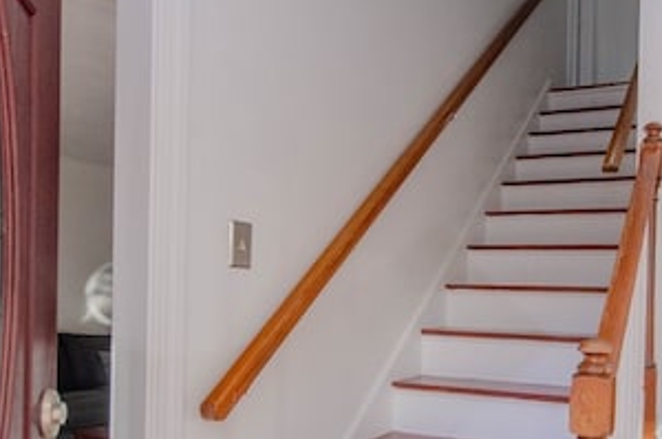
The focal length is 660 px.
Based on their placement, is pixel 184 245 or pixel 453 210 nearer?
pixel 184 245

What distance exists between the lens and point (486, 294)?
107 inches

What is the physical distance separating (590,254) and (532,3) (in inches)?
71.4

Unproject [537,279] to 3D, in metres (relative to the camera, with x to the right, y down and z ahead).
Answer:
(0.91, 0.26, 2.81)

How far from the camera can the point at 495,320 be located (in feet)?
8.75

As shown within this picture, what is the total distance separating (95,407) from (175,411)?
136 inches

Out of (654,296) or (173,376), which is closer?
(173,376)

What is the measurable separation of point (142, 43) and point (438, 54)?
1.58 meters

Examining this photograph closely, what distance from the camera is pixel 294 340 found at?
1.97 m

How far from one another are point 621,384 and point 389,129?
4.58 ft

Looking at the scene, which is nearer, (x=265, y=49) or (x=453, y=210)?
(x=265, y=49)

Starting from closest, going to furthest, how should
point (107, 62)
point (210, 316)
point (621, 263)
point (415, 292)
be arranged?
1. point (621, 263)
2. point (210, 316)
3. point (415, 292)
4. point (107, 62)

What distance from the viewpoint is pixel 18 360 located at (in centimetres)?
103

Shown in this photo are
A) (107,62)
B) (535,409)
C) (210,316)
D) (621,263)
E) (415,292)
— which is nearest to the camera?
(621,263)

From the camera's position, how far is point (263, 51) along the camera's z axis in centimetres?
195

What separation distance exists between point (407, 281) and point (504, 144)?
51.7 inches

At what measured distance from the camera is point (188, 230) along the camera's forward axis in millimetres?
1646

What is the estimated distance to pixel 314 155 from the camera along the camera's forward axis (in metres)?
2.12

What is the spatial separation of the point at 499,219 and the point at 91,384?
10.7ft

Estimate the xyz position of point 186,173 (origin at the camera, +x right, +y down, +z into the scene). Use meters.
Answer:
(-0.31, -0.10, 1.65)

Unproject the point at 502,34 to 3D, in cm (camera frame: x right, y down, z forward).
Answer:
(87, -93, 338)

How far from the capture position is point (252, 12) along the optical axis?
1.92 m

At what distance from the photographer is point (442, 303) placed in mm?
2790
